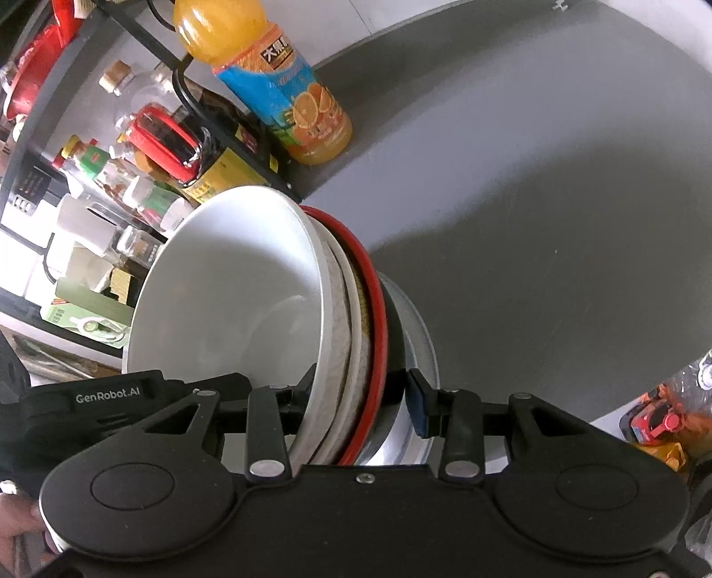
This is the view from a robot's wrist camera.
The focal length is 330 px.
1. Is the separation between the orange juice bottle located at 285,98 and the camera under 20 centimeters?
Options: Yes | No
No
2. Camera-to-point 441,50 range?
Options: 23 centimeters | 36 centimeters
36 centimeters
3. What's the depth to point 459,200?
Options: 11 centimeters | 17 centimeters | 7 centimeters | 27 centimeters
27 centimeters
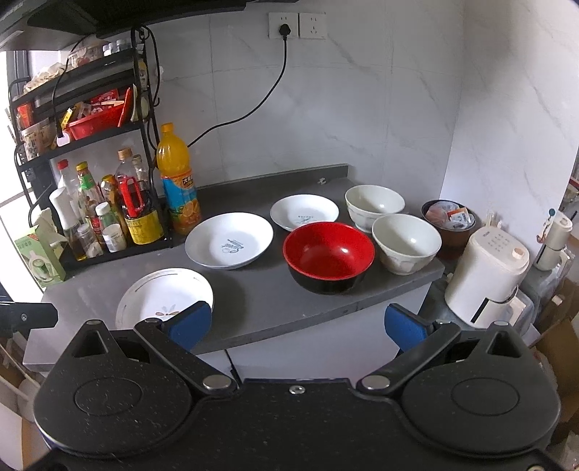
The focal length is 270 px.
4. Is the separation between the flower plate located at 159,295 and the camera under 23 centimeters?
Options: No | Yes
No
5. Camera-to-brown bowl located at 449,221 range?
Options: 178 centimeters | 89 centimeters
89 centimeters
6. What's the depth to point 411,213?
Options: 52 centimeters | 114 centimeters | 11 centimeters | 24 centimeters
114 centimeters
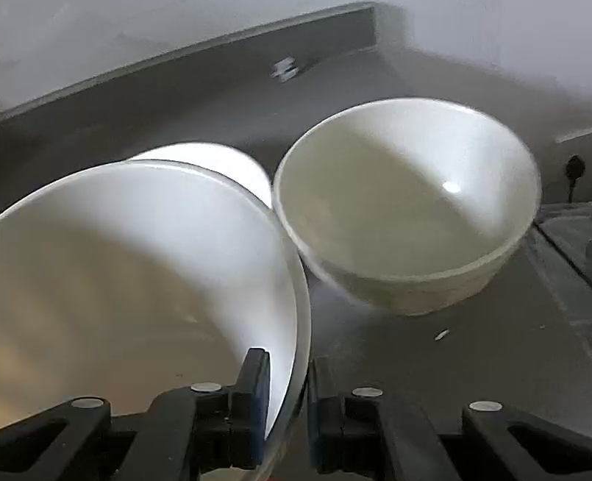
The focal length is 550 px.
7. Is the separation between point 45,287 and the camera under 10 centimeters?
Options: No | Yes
No
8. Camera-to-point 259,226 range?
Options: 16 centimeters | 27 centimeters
16 centimeters
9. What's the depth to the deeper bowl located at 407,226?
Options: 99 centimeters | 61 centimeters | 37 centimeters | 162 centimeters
37 centimeters
